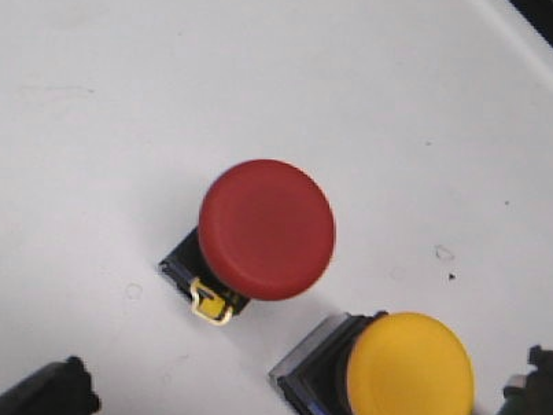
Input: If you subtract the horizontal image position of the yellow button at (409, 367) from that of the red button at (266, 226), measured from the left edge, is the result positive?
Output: No
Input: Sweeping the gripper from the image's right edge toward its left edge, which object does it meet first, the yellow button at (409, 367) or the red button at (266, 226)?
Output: The yellow button
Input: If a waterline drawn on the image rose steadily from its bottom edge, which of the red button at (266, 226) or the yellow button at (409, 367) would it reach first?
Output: The yellow button
